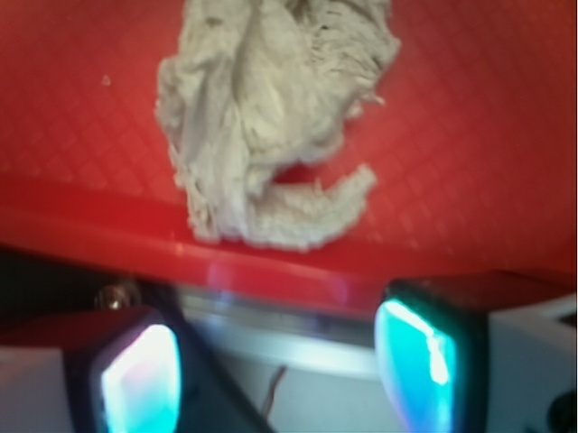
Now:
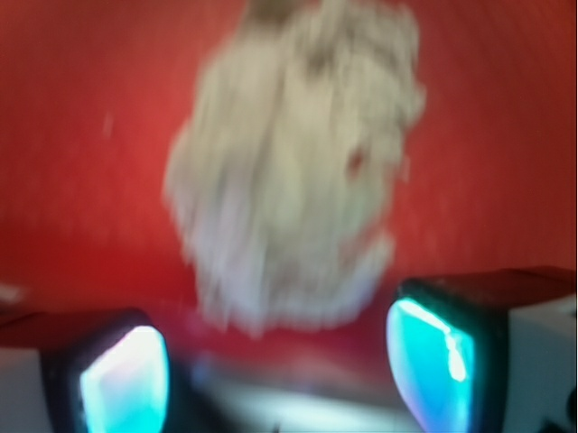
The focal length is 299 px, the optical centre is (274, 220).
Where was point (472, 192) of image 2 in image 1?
[451, 134]
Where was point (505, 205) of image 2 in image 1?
[483, 147]
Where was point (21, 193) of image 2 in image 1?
[23, 143]
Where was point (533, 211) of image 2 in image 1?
[511, 154]
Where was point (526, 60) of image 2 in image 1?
[496, 15]
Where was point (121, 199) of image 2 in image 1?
[117, 145]
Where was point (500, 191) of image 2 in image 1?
[478, 134]
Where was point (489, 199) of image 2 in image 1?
[468, 141]
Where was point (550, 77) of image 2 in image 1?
[519, 29]
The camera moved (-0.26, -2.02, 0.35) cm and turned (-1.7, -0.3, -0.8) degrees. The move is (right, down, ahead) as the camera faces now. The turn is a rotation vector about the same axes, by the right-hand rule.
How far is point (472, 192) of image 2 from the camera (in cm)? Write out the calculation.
Same point in image 1: (451, 134)
Lens distortion: too large to triangulate
Estimated depth ≈ 8.4 cm
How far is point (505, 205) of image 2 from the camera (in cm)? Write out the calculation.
Same point in image 1: (483, 147)
Lens distortion: too large to triangulate
Estimated depth ≈ 8.5 cm
